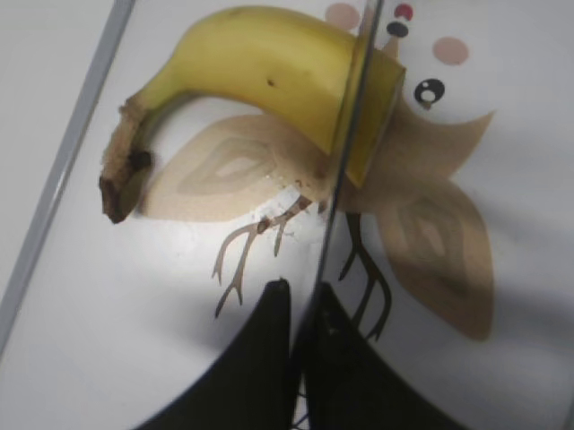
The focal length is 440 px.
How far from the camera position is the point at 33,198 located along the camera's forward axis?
0.592 ft

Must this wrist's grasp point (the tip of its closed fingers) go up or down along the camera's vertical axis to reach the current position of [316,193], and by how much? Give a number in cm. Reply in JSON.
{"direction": "up", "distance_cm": 3.6}

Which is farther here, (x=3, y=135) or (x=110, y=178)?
(x=3, y=135)

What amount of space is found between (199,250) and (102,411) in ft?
0.246

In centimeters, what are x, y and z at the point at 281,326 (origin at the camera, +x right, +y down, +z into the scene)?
(-0.2, 2.7, 9.4)

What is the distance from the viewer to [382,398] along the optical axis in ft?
0.227

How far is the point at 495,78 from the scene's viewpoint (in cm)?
16.6

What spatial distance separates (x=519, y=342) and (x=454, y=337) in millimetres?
24

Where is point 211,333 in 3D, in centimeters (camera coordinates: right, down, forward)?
(-3.1, 5.2, 17.2)

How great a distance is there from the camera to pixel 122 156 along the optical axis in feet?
0.511

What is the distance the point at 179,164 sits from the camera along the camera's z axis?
0.173 meters

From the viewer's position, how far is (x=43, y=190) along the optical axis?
179 mm

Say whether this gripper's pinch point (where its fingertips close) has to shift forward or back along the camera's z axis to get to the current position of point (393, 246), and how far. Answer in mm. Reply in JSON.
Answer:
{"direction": "forward", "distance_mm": 47}

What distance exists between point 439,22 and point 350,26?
3.3cm

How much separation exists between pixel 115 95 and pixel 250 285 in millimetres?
93

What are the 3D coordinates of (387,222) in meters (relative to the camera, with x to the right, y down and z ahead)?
(0.037, 0.008, 0.167)

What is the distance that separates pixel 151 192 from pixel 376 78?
0.097 meters

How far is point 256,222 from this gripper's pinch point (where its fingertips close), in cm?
5.8

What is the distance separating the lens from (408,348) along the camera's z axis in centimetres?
16.7

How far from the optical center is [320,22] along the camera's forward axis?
0.475 ft

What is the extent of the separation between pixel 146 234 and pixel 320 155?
0.075m

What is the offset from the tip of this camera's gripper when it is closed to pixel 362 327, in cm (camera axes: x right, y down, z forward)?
(2.6, 1.6, 4.8)

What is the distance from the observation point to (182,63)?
150mm

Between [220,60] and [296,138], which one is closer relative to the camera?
[220,60]

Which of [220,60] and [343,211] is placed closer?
[220,60]
